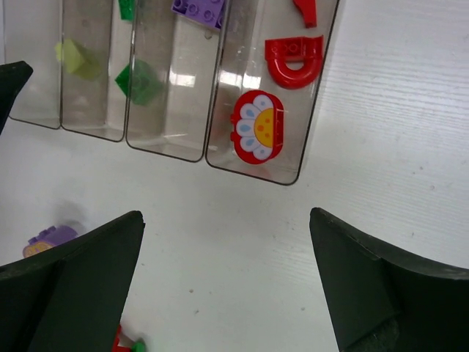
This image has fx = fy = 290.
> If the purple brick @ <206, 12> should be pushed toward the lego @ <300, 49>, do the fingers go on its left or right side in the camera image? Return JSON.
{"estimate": "left"}
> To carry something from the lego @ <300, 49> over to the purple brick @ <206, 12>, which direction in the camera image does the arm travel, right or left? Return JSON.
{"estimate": "left"}
